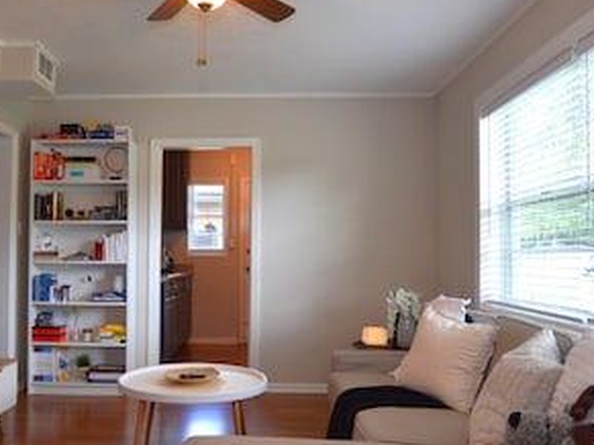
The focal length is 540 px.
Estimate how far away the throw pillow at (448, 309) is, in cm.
299.1
